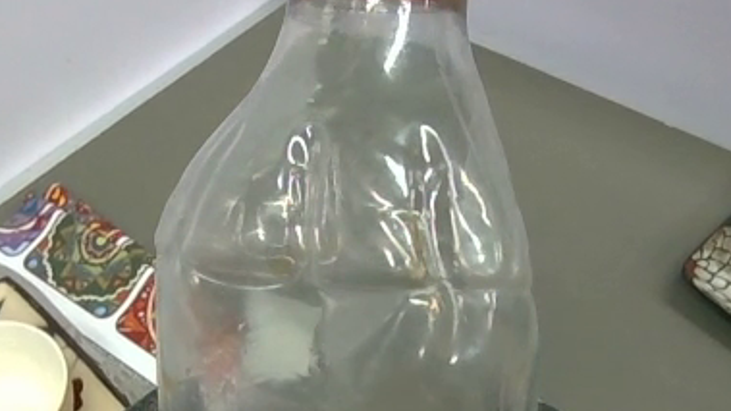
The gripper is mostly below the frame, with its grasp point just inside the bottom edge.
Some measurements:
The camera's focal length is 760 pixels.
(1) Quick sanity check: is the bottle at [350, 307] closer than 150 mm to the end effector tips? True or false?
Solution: true
